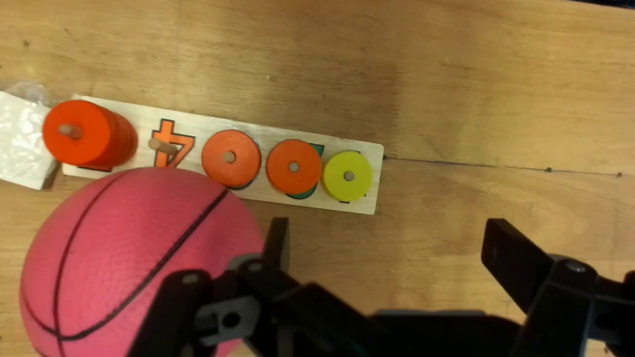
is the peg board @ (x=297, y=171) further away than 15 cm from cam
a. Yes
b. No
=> a.
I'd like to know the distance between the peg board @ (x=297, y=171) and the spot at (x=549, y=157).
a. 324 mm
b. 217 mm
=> b.
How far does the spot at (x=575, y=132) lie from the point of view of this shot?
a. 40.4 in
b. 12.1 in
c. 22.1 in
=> b.
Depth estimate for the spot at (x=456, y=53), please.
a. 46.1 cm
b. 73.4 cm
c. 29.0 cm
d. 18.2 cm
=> c.
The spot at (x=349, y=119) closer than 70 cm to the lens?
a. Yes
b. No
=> a.
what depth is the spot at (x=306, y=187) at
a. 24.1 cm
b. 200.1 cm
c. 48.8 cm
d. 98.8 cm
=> a.
